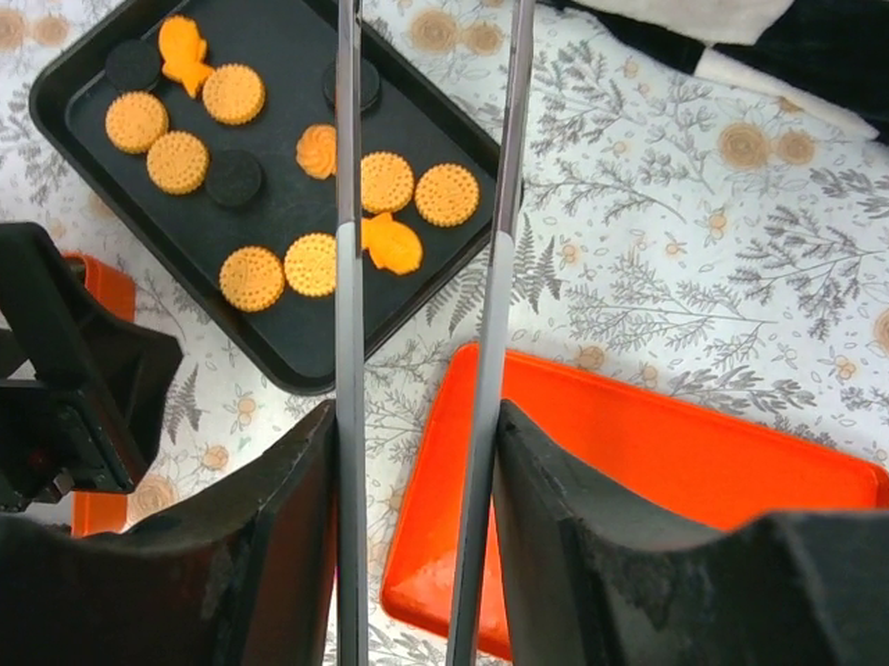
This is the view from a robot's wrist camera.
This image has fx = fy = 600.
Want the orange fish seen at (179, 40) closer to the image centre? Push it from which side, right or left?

left

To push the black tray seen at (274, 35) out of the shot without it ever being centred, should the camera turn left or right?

right

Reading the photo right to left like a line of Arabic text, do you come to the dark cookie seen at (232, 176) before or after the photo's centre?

after

